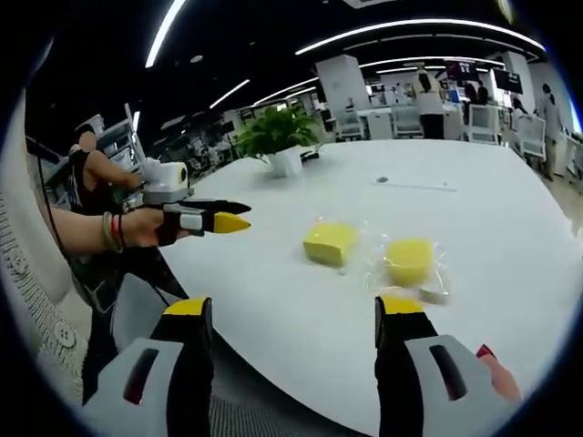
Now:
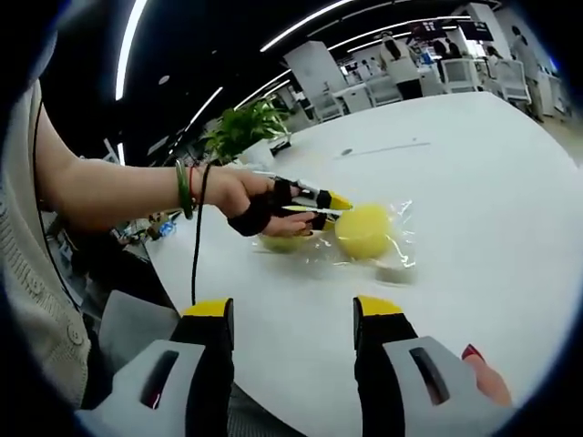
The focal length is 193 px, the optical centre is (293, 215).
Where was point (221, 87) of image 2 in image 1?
[248, 80]
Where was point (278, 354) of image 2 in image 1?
[332, 361]
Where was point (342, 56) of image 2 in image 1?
[371, 76]
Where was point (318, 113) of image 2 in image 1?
[338, 127]
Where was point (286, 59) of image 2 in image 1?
[317, 67]
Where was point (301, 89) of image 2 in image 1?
[324, 100]
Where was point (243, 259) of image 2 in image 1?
[282, 265]
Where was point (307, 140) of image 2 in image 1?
[336, 156]
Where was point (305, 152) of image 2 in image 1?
[336, 168]
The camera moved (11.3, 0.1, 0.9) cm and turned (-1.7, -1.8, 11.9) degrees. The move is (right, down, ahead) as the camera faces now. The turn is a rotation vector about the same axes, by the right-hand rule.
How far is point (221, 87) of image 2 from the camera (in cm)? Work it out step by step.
Match in image 1: (248, 80)
Lens distortion: too large to triangulate
Depth ≈ 420.2 cm
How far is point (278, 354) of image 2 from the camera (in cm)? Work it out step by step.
Match in image 1: (332, 361)
Lens distortion: too large to triangulate
Depth ≈ 18.7 cm
